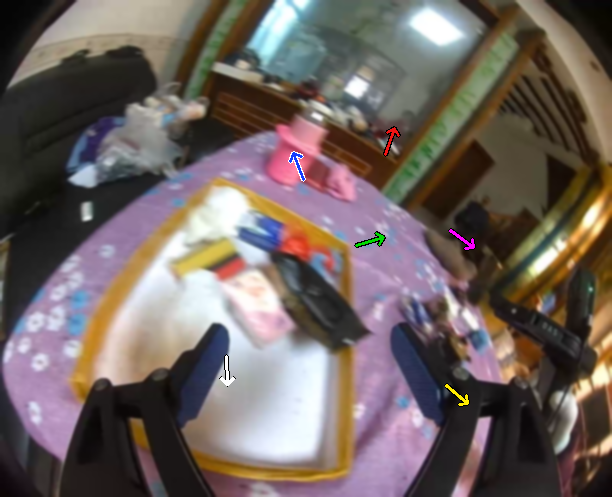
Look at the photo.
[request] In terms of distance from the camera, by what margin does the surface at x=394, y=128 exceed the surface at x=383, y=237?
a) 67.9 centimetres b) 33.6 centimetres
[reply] a) 67.9 centimetres
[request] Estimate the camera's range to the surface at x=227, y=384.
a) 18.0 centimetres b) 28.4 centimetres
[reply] a) 18.0 centimetres
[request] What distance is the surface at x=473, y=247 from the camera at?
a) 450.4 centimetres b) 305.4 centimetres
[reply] b) 305.4 centimetres
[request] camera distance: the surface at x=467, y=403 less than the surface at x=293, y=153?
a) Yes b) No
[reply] a) Yes
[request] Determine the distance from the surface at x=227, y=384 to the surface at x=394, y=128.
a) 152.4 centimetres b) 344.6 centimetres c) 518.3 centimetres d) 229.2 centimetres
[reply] a) 152.4 centimetres
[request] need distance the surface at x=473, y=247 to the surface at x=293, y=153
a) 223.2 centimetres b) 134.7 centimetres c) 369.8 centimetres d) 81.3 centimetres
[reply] c) 369.8 centimetres
